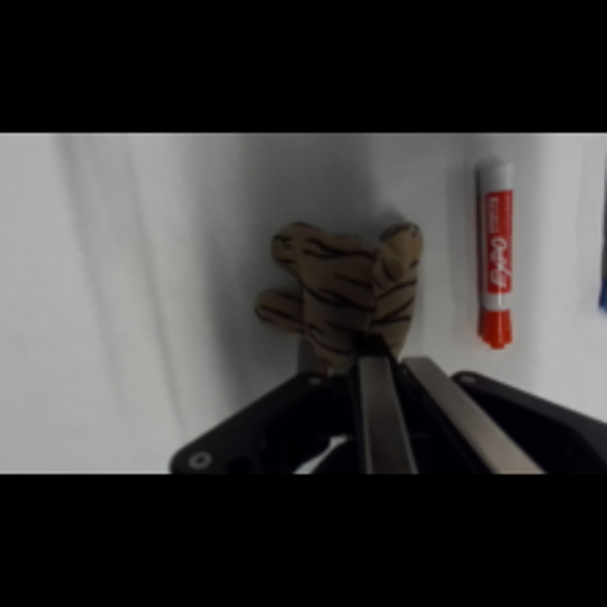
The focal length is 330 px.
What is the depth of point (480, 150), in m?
0.21
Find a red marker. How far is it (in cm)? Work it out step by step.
Pixel: (497, 180)
Opposite edges: (495, 163), (495, 348)
Size in pixels = 348 - 163 = 185 px
Real size ~ 12.2 cm
Depth = focal length * real size / size in pixels = 330 * 12.2 / 185 = 21.8 cm
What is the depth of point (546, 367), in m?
0.25
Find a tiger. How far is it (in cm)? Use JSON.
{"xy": [348, 288], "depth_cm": 16.6}
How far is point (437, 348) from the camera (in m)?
0.24
